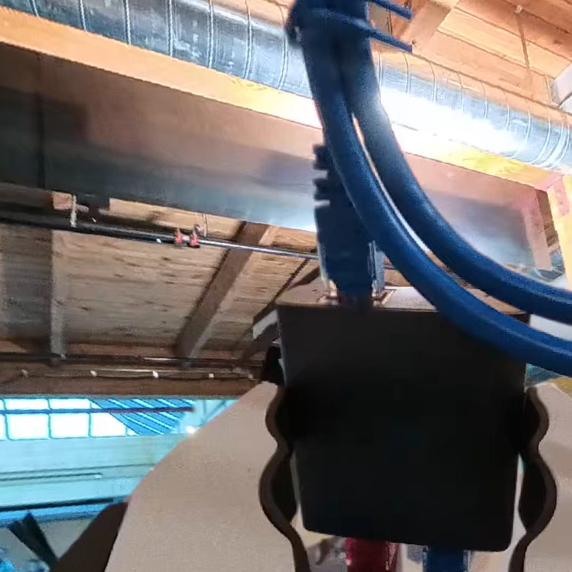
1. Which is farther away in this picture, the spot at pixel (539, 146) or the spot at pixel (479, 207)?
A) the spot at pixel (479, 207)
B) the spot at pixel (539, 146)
A
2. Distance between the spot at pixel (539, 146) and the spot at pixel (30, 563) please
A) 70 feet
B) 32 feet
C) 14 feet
C
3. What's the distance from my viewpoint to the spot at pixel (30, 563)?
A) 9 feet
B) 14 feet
B
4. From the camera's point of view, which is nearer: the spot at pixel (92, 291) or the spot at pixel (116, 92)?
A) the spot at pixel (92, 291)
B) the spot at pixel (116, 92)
B
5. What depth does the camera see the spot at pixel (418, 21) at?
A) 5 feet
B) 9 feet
B
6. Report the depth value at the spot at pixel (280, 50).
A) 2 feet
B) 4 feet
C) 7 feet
C
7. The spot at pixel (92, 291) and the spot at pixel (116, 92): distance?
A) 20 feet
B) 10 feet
B
